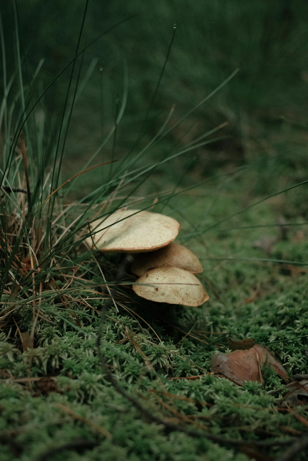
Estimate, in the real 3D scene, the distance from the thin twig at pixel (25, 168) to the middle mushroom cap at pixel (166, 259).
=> approximately 116 millimeters
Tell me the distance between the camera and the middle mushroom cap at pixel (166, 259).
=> approximately 278 millimeters
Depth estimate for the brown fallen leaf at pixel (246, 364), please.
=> approximately 248 millimeters
